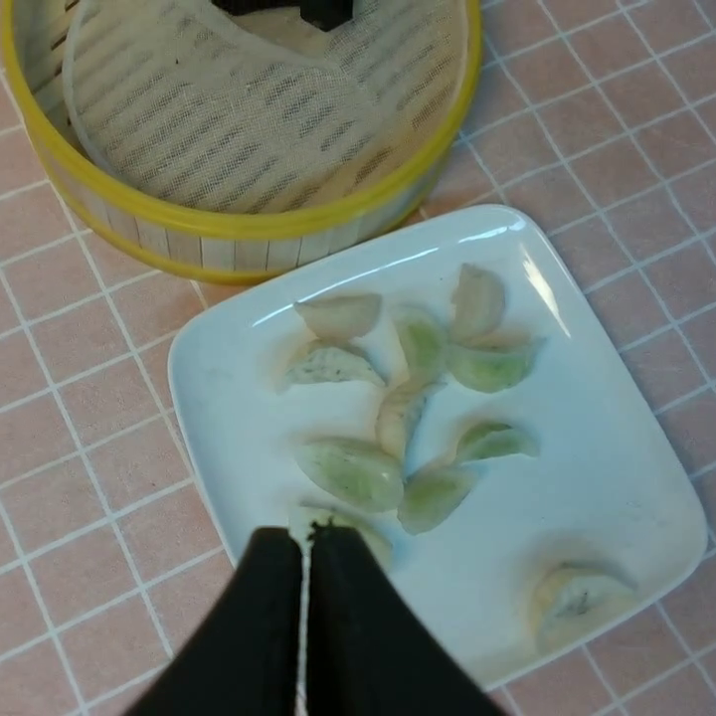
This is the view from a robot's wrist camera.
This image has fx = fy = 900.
Query: In the real world, how long is the pale green dumpling near column 352, row 470?
Result: about 5.7 centimetres
Query: How wide does the pale green dumpling near column 352, row 470 measure?
Result: about 3.3 centimetres
Query: Looking at this photo, what's the depth of the pale green dumpling near column 352, row 470?
Result: about 46.7 centimetres
